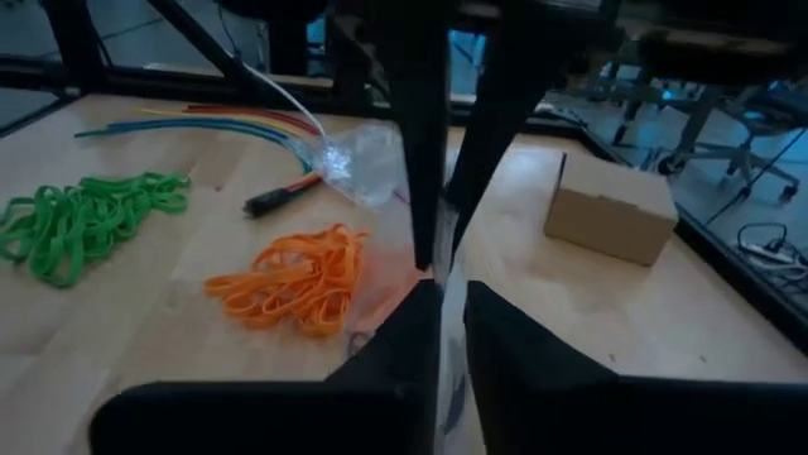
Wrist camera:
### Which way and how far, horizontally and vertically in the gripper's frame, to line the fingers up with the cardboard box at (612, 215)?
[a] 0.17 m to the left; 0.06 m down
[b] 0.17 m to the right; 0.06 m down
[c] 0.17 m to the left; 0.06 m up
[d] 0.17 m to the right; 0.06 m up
[b] 0.17 m to the right; 0.06 m down

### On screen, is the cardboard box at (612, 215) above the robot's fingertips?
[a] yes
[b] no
[a] yes

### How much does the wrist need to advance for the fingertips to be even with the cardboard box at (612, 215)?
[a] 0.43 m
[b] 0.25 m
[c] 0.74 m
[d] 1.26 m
[b] 0.25 m

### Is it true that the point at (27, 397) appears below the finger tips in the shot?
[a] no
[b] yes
[b] yes

